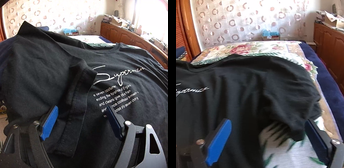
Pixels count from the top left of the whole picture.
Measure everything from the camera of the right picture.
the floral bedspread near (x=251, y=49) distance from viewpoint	1151 mm.
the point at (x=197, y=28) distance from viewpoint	1789 mm.
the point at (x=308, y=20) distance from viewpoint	1603 mm.
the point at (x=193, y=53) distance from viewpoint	1260 mm.
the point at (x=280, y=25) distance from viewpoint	1743 mm.
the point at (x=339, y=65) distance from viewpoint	1081 mm.
